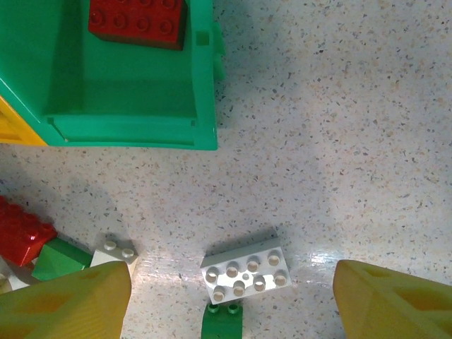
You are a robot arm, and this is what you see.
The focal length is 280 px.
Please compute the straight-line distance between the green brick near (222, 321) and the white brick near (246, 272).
approx. 4.8 centimetres
